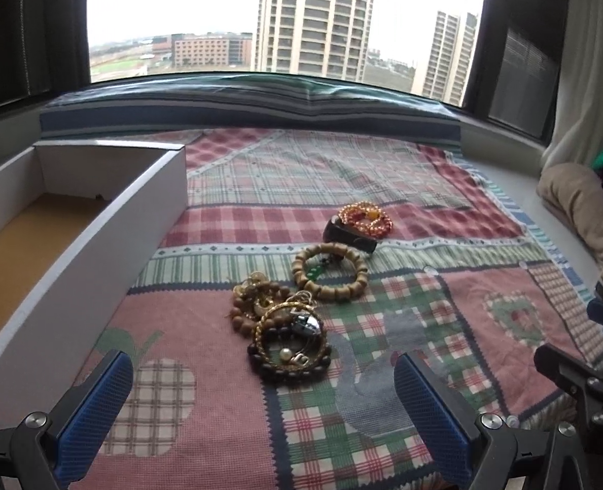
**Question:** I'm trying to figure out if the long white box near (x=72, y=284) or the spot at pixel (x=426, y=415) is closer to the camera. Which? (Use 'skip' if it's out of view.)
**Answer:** spot at pixel (x=426, y=415)

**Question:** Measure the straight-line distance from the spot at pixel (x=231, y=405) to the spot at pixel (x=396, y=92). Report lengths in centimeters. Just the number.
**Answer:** 90.9

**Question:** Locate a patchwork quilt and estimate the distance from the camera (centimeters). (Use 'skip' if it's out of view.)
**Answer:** (x=183, y=416), 20.4 centimeters

